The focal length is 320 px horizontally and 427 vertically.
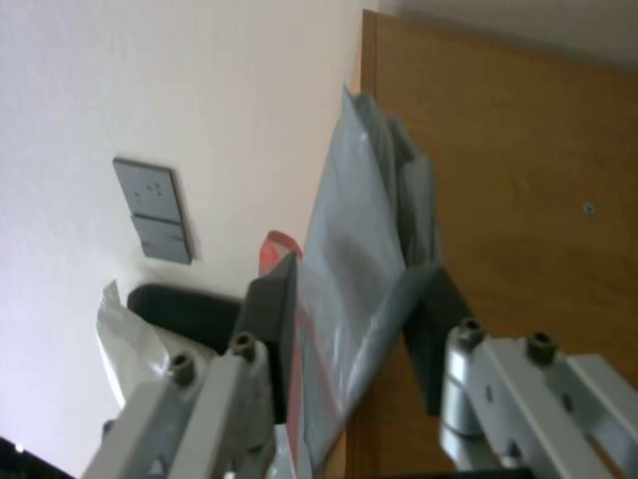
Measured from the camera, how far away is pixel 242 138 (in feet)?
1.43

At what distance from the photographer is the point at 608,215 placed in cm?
22.2

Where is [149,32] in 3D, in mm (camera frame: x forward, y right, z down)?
(361, -194, -178)

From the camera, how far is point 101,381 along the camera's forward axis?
103.7 cm

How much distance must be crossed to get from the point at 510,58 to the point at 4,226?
838mm

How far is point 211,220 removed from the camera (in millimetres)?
543

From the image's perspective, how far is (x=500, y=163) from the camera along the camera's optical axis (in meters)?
0.23

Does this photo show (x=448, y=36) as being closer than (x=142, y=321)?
Yes

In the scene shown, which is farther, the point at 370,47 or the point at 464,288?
the point at 370,47

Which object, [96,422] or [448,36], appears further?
[96,422]

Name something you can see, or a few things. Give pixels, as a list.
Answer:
- bag (359, 253)

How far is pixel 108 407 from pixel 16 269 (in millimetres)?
689

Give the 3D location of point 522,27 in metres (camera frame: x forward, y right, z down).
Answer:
(0.320, 0.201, -0.162)

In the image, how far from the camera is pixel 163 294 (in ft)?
2.21

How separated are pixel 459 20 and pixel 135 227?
546mm

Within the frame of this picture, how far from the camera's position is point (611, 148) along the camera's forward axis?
0.863 ft

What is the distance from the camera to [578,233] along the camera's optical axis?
209mm

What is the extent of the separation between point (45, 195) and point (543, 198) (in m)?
0.70
